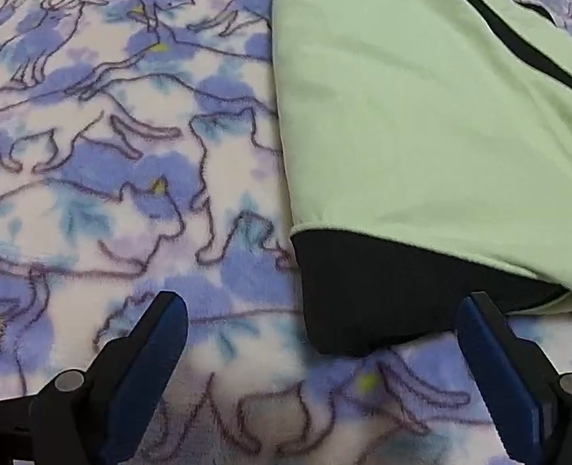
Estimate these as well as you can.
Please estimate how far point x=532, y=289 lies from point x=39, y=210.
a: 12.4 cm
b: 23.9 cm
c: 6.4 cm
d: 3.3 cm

b

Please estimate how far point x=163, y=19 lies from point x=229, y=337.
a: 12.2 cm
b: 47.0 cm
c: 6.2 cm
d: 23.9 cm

d

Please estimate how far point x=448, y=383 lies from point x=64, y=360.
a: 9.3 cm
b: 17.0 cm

b

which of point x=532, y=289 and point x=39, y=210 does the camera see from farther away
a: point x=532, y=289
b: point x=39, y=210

b

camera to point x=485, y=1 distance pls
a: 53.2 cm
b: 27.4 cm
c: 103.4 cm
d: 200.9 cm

b

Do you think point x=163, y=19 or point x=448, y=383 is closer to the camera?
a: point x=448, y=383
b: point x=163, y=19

a

